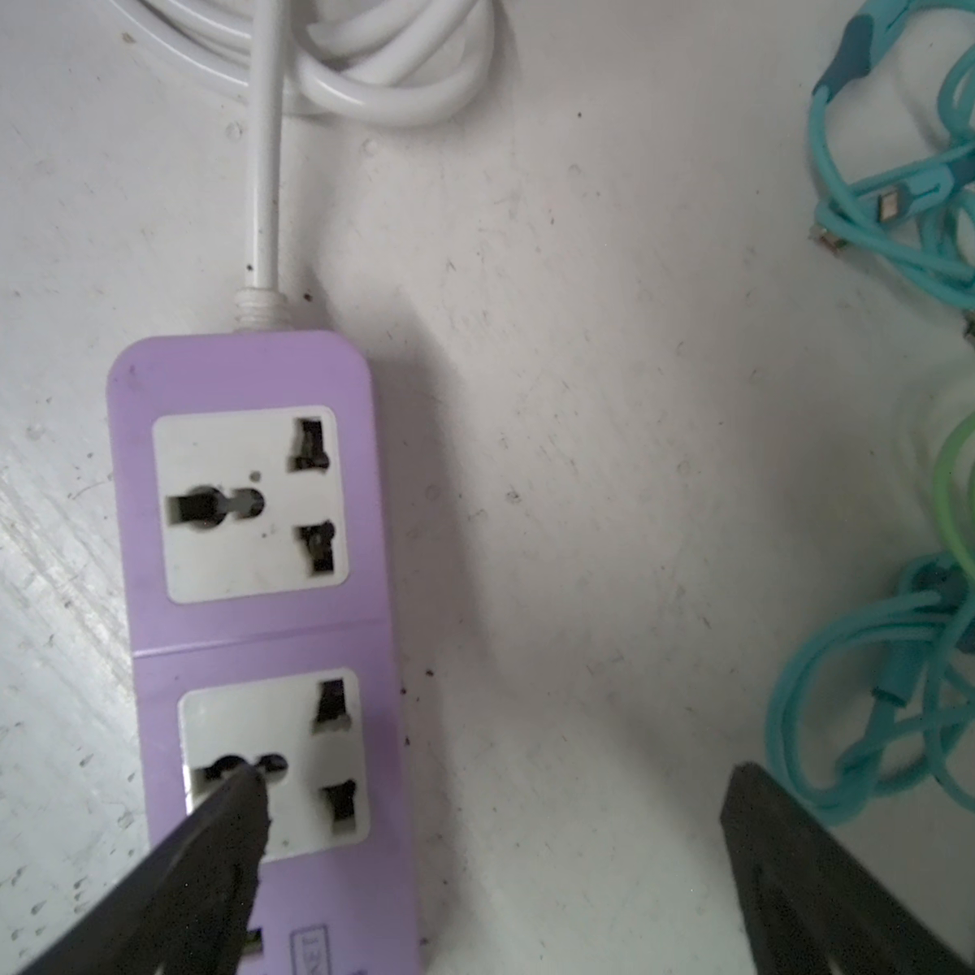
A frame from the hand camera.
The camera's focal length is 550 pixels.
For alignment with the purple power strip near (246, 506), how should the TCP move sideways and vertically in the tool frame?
Adjust 4.9 cm left and 3.4 cm up.
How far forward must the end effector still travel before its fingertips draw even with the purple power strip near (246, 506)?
Estimated 3.3 cm.
